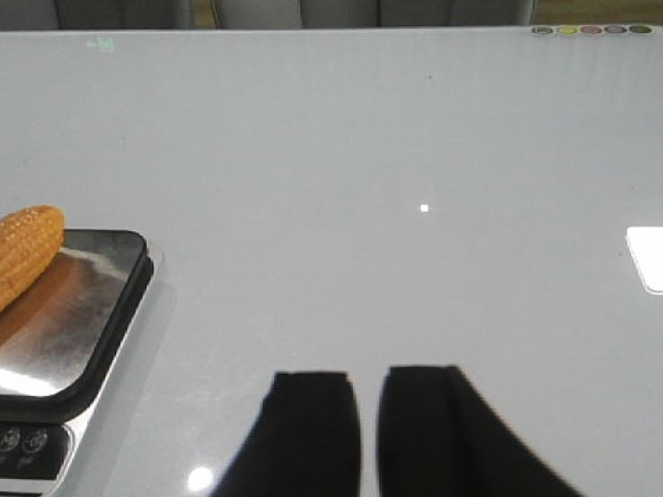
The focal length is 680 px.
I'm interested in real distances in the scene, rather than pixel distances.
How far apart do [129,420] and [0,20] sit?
102.7 centimetres

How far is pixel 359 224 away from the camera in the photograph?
0.543 m

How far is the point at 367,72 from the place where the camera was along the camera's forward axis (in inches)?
29.87

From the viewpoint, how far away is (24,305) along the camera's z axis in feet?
1.399

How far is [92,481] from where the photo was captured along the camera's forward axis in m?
0.375

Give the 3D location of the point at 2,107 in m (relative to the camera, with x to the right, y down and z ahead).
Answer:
(-0.341, -0.147, 0.720)

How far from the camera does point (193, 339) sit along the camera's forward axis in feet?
1.480

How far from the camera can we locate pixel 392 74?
2.471 feet

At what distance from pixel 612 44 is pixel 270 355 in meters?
0.600

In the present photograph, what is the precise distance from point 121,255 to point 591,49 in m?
0.600

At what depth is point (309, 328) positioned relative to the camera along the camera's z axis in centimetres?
45.6

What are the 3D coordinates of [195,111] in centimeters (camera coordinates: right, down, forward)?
(-13.9, -14.0, 70.0)

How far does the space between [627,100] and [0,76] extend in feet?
2.231

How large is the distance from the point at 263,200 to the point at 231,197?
0.091 feet

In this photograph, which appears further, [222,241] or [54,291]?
[222,241]

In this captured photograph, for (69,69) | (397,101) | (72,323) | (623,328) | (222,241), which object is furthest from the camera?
(69,69)

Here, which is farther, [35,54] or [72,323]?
[35,54]

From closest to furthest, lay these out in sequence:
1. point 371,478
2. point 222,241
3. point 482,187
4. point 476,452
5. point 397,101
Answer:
point 476,452 < point 371,478 < point 222,241 < point 482,187 < point 397,101

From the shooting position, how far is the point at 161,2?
3.553 feet

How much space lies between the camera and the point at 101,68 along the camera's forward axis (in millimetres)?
789

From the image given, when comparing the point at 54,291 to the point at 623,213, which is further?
the point at 623,213

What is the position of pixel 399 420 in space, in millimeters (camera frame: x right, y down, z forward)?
(11, 28, 112)

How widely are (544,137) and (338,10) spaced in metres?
0.631
